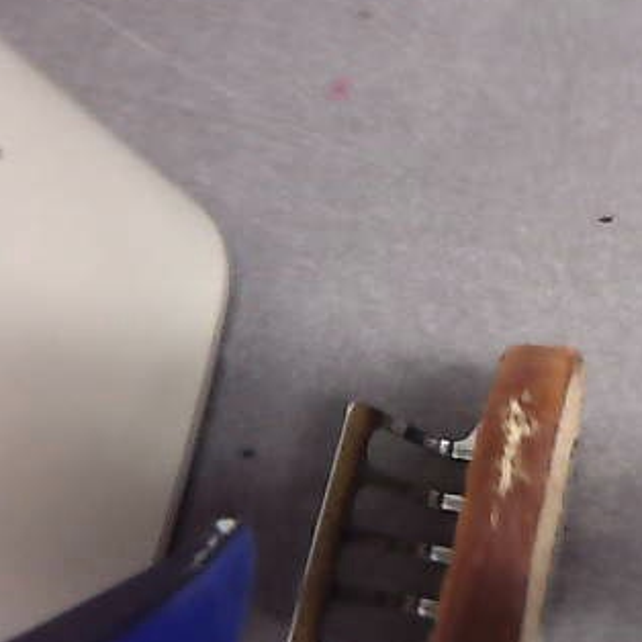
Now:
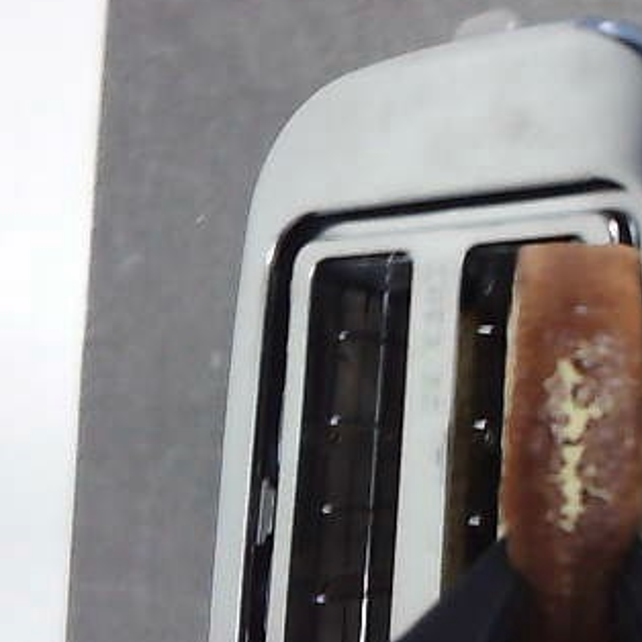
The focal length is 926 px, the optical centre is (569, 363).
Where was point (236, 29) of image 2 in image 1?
out of view
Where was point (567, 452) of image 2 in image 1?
out of view
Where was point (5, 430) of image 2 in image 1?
out of view
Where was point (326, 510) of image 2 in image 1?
out of view
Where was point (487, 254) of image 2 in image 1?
out of view
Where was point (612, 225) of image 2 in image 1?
out of view
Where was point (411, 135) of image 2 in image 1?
out of view
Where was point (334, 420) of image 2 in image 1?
out of view
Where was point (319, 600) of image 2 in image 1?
out of view
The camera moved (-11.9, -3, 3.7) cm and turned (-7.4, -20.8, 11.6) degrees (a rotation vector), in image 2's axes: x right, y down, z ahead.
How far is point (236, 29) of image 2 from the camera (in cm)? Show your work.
Same point in image 1: out of view, so can't triangulate
Depth ≈ 57.2 cm
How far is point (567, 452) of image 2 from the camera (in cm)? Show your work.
Same point in image 1: out of view, so can't triangulate
Depth ≈ 11.2 cm
